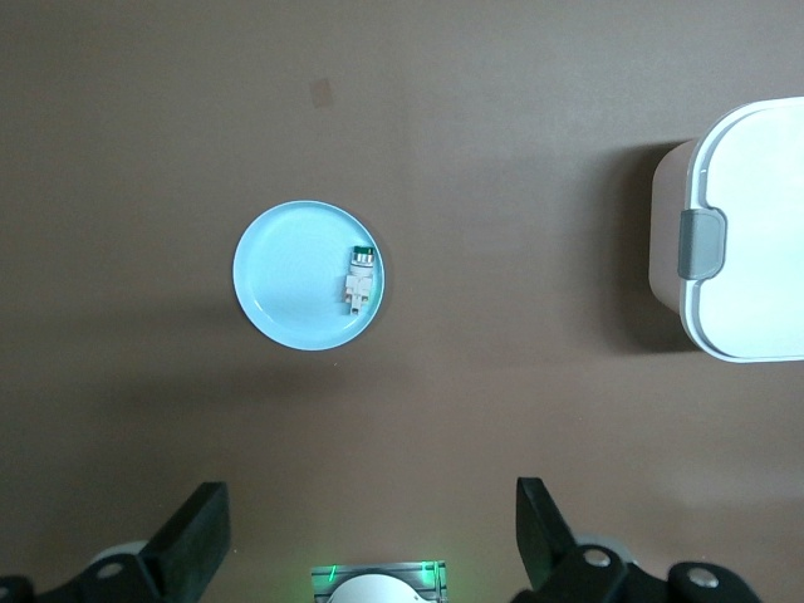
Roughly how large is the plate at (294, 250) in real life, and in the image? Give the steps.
Physical span ≈ 18.6 cm
Edge pixels: (233, 275), (383, 275)
Span in the image = 383 - 233 = 150 px
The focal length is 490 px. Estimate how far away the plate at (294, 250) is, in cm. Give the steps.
Distance = focal length * physical span / span in the image = 490 * 18.6 / 150 = 60.8 cm
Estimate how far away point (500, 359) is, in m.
0.629
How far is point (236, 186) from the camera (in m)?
0.585
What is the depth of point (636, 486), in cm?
66.6
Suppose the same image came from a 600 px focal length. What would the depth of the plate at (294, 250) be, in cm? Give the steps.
Distance = focal length * physical span / span in the image = 600 * 18.6 / 150 = 74.4 cm
